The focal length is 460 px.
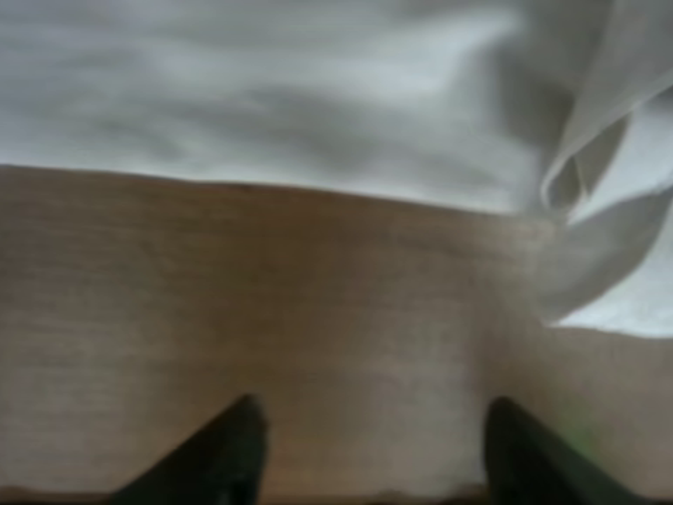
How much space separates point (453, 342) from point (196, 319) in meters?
0.094

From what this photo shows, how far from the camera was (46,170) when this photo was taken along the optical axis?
12.5 centimetres

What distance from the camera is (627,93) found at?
8.6 cm

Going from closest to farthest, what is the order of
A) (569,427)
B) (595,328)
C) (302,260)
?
1. (302,260)
2. (595,328)
3. (569,427)

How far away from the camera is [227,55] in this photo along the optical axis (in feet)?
0.342

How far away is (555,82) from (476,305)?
0.080m

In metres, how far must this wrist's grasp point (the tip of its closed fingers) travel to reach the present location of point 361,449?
0.145

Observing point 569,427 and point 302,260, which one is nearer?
point 302,260

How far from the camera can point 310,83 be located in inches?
4.23

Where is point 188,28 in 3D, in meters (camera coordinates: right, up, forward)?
(-0.032, 0.048, 0.101)

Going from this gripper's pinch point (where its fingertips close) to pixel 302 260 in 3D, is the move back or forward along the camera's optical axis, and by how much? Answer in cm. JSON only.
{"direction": "forward", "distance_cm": 5.0}

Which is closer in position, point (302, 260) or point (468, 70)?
point (468, 70)

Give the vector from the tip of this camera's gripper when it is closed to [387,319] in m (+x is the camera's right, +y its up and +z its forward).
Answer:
(0.011, 0.011, 0.068)

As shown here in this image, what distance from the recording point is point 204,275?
0.489 feet

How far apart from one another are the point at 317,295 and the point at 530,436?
9.3 cm

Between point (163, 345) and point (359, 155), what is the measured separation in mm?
105

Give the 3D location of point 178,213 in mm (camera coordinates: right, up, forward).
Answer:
(-44, 11, 134)

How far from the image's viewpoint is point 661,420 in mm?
211

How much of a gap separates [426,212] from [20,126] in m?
0.106

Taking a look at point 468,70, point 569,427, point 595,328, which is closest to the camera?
point 468,70

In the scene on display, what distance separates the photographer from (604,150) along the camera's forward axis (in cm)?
10.2

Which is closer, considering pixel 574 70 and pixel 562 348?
pixel 574 70

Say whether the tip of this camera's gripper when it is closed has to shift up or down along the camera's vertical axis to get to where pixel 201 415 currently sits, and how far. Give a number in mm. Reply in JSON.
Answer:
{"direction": "down", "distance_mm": 37}

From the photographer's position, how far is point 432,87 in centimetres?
10.5

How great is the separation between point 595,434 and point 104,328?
0.749ft

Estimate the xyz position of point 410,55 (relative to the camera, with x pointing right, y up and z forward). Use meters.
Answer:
(0.016, 0.044, 0.099)

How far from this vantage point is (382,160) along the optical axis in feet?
0.392
